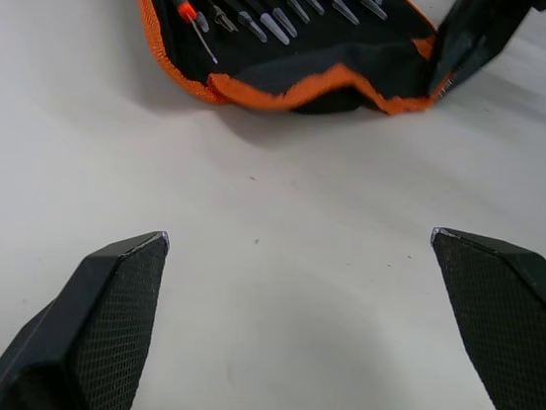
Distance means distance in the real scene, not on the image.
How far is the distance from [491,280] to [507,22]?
7.57 inches

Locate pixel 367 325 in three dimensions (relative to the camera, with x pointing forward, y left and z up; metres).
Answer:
(0.121, -0.029, -0.037)

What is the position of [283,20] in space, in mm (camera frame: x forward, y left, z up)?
(217, -6, 104)

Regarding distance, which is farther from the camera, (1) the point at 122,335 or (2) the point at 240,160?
(2) the point at 240,160

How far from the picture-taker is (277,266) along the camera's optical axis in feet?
0.438

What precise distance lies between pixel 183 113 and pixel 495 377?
146 mm

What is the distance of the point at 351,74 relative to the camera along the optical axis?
0.189 meters

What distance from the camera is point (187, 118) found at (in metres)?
0.170

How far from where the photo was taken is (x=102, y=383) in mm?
64

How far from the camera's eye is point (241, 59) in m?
0.192

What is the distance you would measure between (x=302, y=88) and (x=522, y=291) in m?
0.124

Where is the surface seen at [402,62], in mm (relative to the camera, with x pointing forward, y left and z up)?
(217, -72, 79)

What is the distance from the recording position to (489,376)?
7.6 centimetres

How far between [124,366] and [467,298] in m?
0.073

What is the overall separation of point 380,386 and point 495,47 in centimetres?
19.8

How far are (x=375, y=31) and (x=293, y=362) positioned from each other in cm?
20.1

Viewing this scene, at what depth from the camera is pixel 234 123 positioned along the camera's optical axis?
0.175m

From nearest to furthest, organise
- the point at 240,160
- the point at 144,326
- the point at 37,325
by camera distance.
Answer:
the point at 37,325, the point at 144,326, the point at 240,160

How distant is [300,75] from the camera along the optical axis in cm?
17.4

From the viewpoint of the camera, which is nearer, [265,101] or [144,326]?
[144,326]

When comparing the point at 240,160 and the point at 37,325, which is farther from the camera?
the point at 240,160

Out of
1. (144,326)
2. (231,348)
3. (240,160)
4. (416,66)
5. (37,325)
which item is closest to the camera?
(37,325)

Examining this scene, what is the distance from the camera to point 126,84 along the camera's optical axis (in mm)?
172
